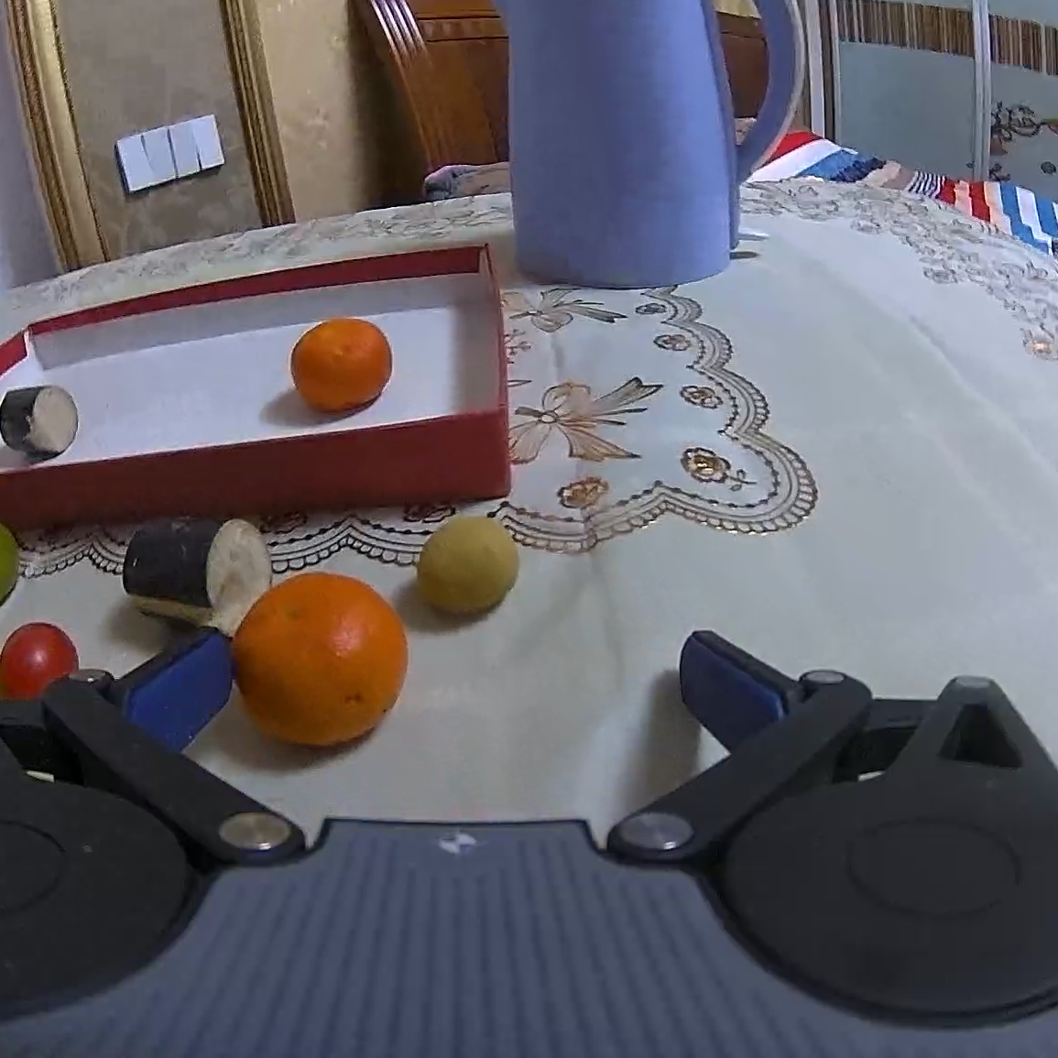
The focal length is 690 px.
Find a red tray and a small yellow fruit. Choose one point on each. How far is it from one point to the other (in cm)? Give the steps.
Red tray: at (182, 480), depth ≈ 23.1 cm
Small yellow fruit: at (468, 565), depth ≈ 18.4 cm
Difference in the image plane ≈ 10.3 cm
Depth difference = 23.1 - 18.4 = 4.7 cm
Distance = √(difference in the image plane² + depth difference²) = √(10.3² + 4.7²) = 11.3 cm
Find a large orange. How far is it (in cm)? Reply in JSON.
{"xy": [321, 659], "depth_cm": 14.5}
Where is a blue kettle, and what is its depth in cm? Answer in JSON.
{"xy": [622, 109], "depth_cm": 35.4}
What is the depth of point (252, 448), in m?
0.222
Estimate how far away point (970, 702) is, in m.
0.068
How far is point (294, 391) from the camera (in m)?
0.321
